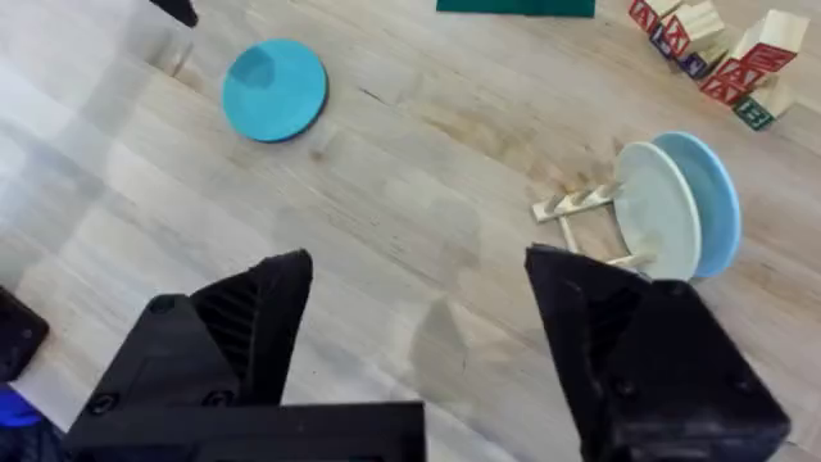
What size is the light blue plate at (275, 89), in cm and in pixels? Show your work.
Physical span ~ 11.4 cm
Opposite edges: (223, 89), (326, 89)
Span in pixels = 326 - 223 = 103 px
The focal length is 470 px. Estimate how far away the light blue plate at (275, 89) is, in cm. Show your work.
Depth = focal length * physical span / span in pixels = 470 * 11.4 / 103 = 52.0 cm
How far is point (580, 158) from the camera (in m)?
0.445
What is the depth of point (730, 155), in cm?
42.8
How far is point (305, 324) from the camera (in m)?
0.451
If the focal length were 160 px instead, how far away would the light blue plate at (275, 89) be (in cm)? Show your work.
Depth = focal length * physical span / span in pixels = 160 * 11.4 / 103 = 17.7 cm
